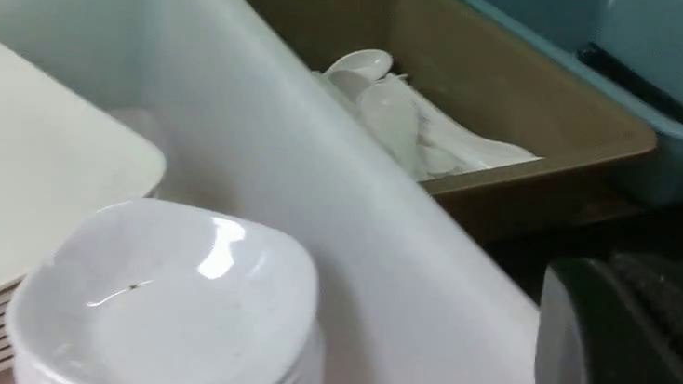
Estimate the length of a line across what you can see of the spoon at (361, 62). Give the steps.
True size ≈ 4.7 cm
Endpoints: (337, 59), (390, 67)
Size in pixels = sqrt((390 - 337)^2 + (67 - 59)^2) = 54 px
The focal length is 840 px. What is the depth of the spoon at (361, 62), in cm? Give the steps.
Depth = focal length * true size / size in pixels = 840 * 4.7 / 54 = 73.1 cm
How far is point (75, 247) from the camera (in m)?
0.399
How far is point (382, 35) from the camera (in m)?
0.762
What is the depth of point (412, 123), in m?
0.644
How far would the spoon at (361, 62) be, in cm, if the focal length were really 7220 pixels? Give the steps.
Depth = focal length * true size / size in pixels = 7220 * 4.7 / 54 = 628.4 cm
